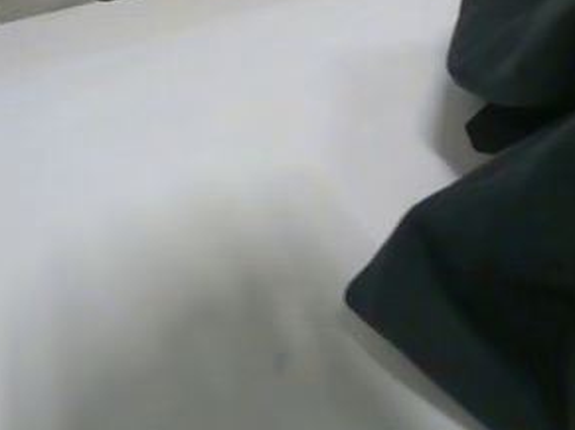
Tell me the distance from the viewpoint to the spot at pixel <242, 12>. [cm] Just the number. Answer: 52.2
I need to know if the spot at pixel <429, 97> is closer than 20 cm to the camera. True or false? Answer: false
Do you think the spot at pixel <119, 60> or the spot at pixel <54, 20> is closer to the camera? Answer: spot at pixel <119, 60>
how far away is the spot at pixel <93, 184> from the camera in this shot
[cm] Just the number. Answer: 32.3
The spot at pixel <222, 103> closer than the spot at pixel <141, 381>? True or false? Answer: false
